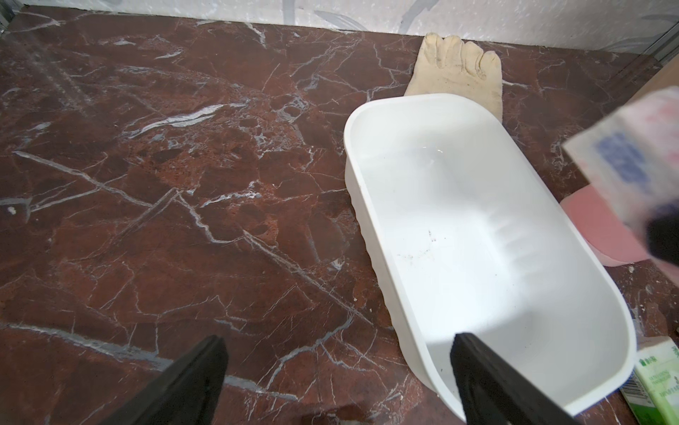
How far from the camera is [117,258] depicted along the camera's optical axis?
197 mm

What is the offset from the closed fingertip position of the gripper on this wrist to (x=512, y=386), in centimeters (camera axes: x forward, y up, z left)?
(-3.0, 0.5, -4.8)

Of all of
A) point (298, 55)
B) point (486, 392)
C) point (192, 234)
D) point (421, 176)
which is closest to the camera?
point (486, 392)

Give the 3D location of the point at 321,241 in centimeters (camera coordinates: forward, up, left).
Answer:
(22.7, -2.7, 1.6)

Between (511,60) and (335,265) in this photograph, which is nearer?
(335,265)

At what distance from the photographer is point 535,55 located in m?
0.439

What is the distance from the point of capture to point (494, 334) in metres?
0.208

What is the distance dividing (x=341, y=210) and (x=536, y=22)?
53.7 centimetres

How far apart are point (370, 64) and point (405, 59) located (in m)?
0.062

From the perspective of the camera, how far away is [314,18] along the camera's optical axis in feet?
1.319

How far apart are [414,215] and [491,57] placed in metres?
0.326

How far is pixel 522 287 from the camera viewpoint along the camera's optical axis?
230 mm

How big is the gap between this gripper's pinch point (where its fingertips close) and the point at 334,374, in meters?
0.111

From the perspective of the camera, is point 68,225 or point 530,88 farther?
point 530,88

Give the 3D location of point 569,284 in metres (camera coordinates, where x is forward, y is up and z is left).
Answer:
(0.201, -0.058, -0.196)

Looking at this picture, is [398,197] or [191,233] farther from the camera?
[398,197]

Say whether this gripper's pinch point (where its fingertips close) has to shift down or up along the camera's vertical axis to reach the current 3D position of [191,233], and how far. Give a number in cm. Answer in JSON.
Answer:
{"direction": "up", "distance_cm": 3.2}

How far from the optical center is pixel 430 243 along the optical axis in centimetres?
23.7

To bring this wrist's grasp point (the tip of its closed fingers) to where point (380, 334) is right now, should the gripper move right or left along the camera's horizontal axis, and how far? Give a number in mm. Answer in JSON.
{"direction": "right", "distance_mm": 36}

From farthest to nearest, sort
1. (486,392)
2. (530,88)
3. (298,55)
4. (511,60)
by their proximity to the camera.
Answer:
(511,60) > (530,88) > (298,55) > (486,392)

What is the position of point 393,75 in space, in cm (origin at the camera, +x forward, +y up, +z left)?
(35.5, 18.8, -8.3)

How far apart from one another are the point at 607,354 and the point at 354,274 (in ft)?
0.606

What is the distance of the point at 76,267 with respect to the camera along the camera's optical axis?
0.621ft

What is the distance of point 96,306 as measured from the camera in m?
0.180

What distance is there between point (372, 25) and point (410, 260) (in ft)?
1.318

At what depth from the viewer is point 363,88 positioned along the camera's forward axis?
33.3cm

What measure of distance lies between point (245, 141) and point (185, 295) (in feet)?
0.510
